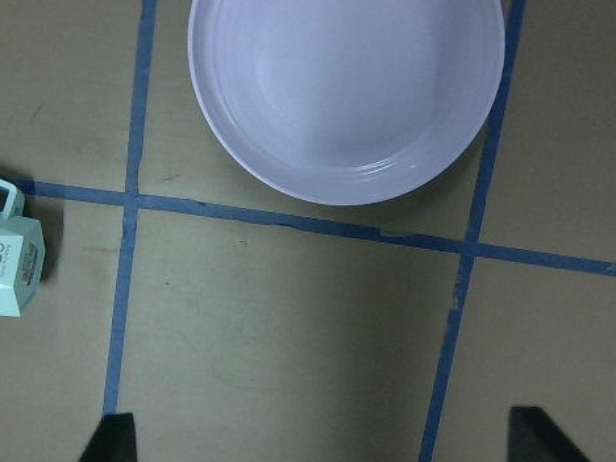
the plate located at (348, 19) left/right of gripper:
right
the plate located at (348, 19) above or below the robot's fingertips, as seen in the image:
above
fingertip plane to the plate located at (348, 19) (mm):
262
